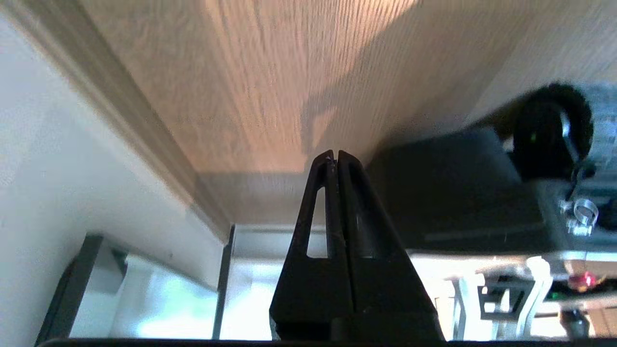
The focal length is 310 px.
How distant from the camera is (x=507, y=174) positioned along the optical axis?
0.378 meters

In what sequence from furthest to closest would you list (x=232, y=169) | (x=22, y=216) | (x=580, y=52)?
(x=232, y=169), (x=580, y=52), (x=22, y=216)

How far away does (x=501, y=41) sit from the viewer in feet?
1.224

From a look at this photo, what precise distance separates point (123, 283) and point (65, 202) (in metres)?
0.128

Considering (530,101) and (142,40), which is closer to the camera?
(142,40)

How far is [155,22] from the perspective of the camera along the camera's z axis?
35.0cm

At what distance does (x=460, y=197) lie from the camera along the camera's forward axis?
37.5 centimetres

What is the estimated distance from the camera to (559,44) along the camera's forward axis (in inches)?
14.73

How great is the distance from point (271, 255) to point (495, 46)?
772 millimetres

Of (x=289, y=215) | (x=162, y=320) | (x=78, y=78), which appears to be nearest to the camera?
(x=78, y=78)

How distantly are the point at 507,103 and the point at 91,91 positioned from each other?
0.558m

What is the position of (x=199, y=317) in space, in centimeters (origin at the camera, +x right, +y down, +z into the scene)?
(-23.7, 30.3, 69.3)

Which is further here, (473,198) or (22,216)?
(473,198)

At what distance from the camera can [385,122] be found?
0.517 metres

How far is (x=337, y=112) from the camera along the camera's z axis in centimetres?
49.4

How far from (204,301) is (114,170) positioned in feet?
1.303

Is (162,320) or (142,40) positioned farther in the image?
(162,320)

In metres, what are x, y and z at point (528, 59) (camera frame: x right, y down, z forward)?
(0.279, -0.153, 0.396)

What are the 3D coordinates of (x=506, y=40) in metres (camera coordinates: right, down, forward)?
(0.237, -0.166, 0.372)

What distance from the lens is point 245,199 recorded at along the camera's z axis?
0.798 meters

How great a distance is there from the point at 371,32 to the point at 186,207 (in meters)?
0.503

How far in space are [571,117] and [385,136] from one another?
252 mm

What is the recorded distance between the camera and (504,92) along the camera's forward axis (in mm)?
449
